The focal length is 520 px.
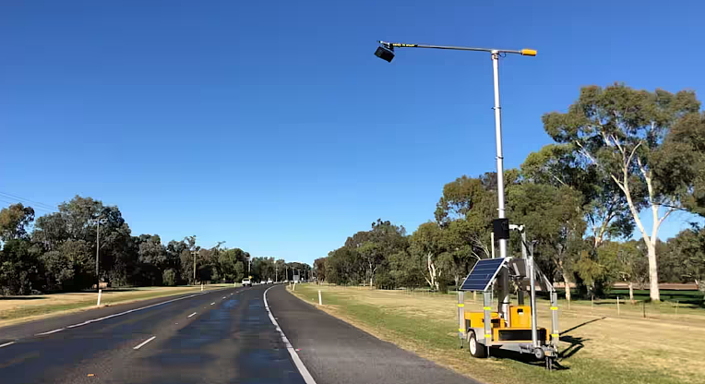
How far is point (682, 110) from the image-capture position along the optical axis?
1677 inches

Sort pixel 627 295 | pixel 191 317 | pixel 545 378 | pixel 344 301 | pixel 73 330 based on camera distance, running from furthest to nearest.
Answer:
pixel 627 295
pixel 344 301
pixel 191 317
pixel 73 330
pixel 545 378

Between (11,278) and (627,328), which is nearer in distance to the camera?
(627,328)

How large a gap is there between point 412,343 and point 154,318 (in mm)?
14369

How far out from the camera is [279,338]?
1631 centimetres

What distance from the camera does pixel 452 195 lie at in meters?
71.9

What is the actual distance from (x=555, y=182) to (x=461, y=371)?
167ft

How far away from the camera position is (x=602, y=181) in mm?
52406

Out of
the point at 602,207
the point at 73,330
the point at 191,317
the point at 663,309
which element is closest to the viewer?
the point at 73,330

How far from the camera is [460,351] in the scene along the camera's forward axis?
45.1 ft

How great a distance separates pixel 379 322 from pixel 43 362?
14.7 metres

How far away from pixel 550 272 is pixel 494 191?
538 inches

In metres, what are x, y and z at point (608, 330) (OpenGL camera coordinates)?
(9.61, -5.18, -19.58)

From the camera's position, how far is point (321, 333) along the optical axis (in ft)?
59.0

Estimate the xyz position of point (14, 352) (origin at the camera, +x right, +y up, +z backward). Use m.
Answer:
(-8.17, -3.87, -12.61)

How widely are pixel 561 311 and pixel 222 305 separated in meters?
22.0

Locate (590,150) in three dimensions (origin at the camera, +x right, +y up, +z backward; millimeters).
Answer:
(22561, 3986, -49531)

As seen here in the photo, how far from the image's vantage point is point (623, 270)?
4600cm

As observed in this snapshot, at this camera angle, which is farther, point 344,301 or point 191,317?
point 344,301

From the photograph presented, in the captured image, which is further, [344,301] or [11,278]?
[11,278]

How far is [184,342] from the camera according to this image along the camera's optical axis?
14891 millimetres

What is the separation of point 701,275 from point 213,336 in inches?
1619

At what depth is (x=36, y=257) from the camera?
6062 cm
